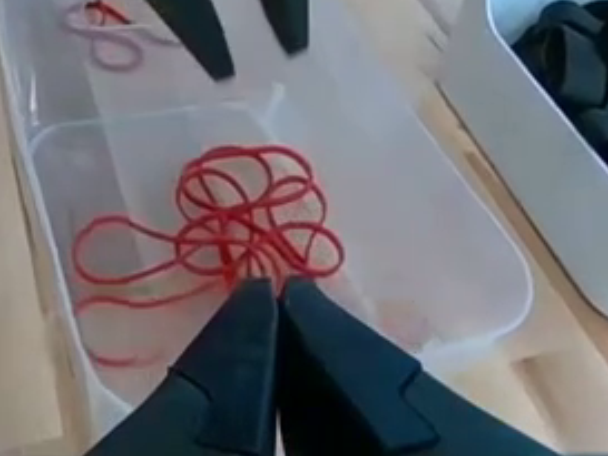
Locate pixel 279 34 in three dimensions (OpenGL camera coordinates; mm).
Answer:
(-7, 54, -198)

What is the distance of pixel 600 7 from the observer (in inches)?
16.16

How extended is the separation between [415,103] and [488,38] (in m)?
0.057

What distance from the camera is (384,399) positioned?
0.069 metres

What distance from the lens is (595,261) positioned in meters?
0.330

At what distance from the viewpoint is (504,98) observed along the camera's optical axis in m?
0.360

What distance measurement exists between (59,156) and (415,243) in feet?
0.548

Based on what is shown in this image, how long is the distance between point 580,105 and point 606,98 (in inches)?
0.64

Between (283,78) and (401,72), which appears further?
(401,72)

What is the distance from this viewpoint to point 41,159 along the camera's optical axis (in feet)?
1.031

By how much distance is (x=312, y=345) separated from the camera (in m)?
0.081

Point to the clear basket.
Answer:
(466, 265)

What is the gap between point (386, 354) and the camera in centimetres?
7.9

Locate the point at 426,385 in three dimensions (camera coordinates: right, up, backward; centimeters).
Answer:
(1.2, -1.5, -7.3)

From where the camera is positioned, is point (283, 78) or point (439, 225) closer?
point (439, 225)

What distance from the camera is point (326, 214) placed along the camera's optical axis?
33.5cm

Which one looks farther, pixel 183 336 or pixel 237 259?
pixel 237 259

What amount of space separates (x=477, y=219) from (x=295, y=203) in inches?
3.58
